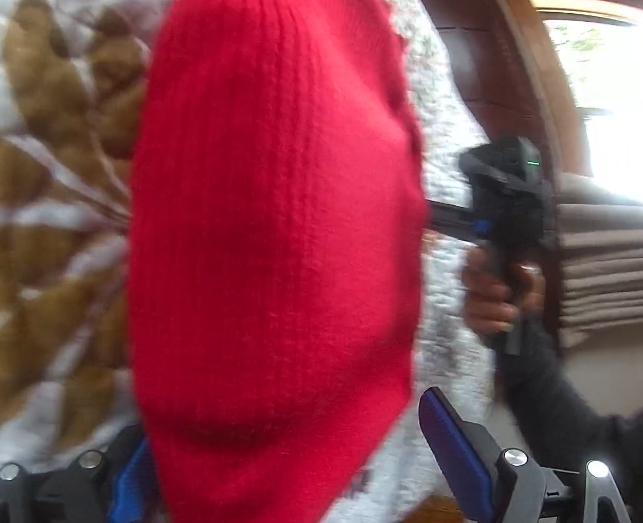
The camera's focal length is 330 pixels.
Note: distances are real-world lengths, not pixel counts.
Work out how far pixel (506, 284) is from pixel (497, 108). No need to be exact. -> About 98 centimeters
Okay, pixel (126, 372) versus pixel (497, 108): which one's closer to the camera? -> Pixel (126, 372)
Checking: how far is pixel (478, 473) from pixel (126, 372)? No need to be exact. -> About 10 centimeters
